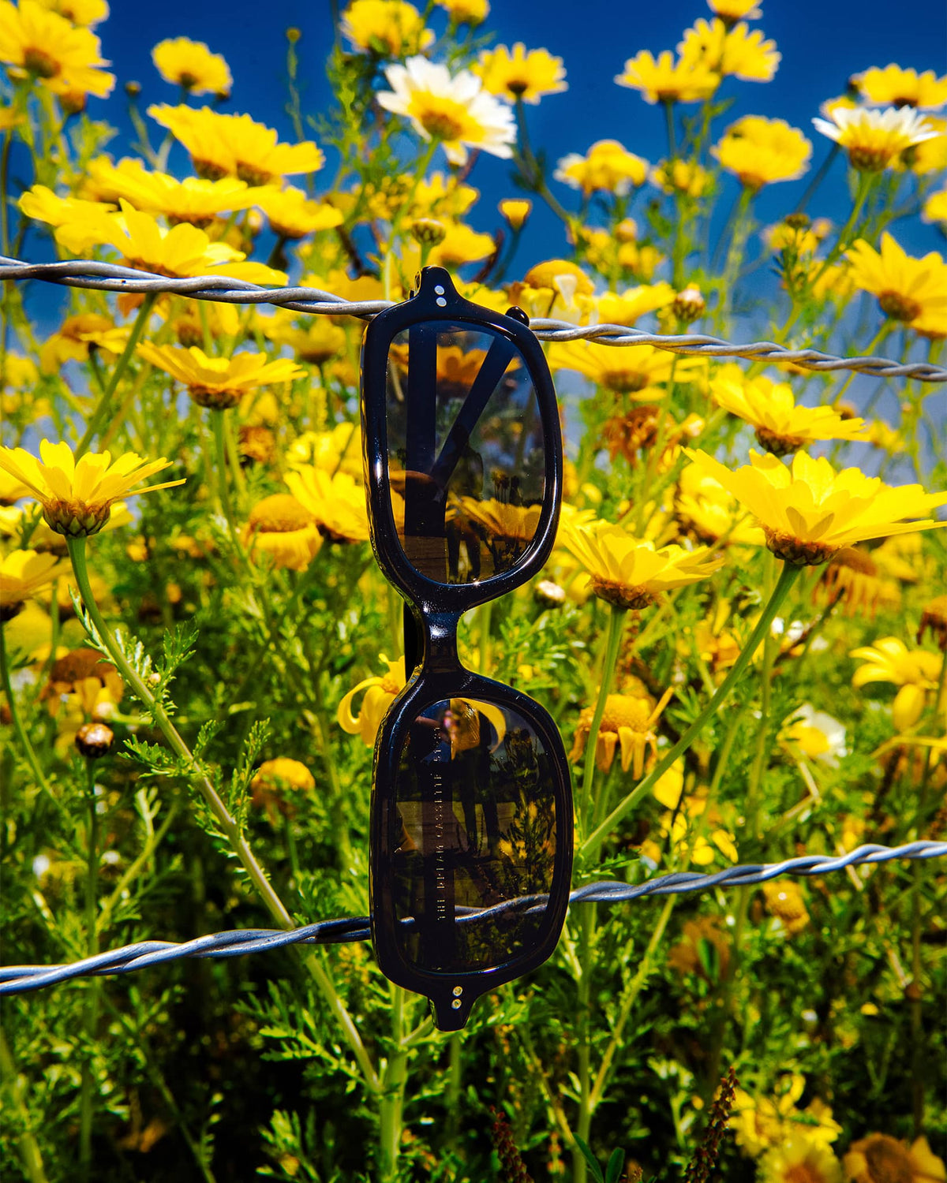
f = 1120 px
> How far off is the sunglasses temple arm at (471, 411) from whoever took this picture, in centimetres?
Around 22.2 centimetres.
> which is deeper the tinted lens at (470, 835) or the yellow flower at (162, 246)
The yellow flower.
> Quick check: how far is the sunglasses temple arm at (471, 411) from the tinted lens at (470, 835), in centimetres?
Around 8.4 centimetres.
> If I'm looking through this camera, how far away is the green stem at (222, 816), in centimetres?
Around 22.9 centimetres.
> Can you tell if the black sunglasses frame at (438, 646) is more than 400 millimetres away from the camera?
No.
